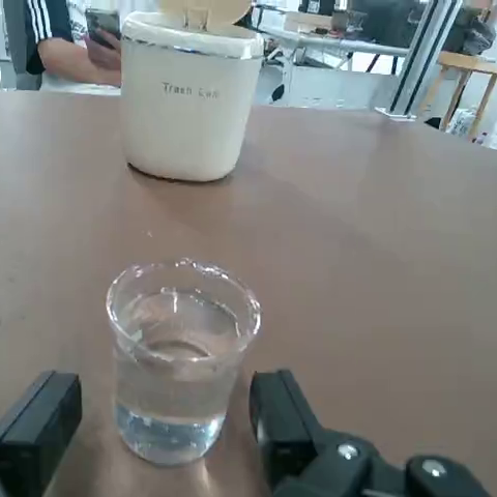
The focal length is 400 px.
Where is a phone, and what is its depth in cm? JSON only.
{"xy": [99, 20], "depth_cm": 92.0}
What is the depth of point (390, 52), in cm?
231.5
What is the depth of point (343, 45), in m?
2.170
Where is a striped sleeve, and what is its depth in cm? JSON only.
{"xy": [47, 16], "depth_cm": 103.3}
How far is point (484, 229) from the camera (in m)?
0.408
